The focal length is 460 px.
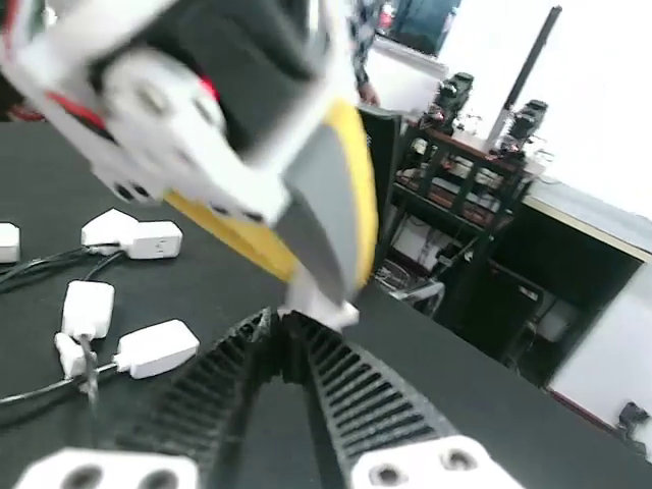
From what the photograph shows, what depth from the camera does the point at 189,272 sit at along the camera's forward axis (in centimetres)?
44.7

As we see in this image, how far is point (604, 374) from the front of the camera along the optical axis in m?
1.732

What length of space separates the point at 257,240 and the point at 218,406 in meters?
0.061

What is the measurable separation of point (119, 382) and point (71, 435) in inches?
1.86

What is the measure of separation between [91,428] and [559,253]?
175.6 centimetres

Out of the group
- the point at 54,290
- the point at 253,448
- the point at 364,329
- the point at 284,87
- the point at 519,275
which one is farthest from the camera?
the point at 519,275

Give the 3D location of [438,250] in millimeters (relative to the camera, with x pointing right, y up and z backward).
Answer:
(548, -52, -2140)

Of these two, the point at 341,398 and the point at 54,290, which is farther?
the point at 54,290

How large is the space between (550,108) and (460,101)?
388 millimetres

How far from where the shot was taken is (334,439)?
0.276 feet

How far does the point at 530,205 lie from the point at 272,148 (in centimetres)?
154.1

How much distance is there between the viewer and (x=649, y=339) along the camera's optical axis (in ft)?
5.294

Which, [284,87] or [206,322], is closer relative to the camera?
[284,87]

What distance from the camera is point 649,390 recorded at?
1641mm

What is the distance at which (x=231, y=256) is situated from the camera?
0.495 meters

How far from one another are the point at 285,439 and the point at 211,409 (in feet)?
0.819

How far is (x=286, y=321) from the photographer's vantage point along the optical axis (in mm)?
126

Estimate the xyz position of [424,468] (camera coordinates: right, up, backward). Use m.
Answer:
(0.017, -0.036, -0.074)

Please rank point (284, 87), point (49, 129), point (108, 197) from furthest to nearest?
point (49, 129), point (108, 197), point (284, 87)

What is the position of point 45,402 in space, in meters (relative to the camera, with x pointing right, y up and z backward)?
(-0.171, -0.102, -0.289)

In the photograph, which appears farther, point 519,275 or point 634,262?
point 519,275

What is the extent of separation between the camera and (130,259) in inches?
17.26

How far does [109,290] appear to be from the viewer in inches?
14.36
